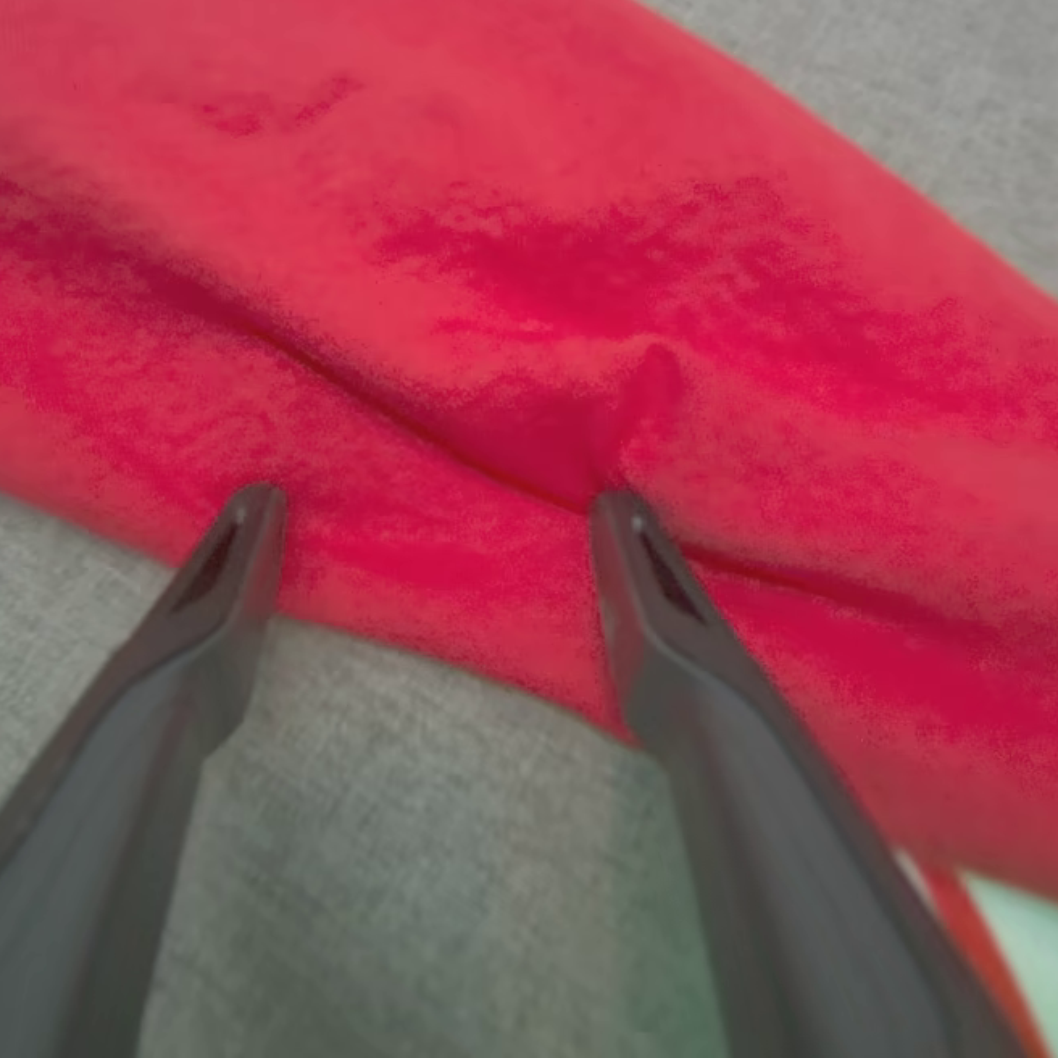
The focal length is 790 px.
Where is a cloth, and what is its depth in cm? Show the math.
Position in the image: (547, 299)
Edges: (446, 661), (720, 52)
Apparent span = √((720 − 446)² + (661 − 52)²) = 668 px
Actual span ≈ 9.0 cm
Depth = focal length × actual span / apparent span = 790 × 9.0 / 668 = 10.6 cm
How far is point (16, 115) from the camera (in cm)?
10.7
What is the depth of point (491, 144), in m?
0.103
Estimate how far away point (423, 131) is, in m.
0.104
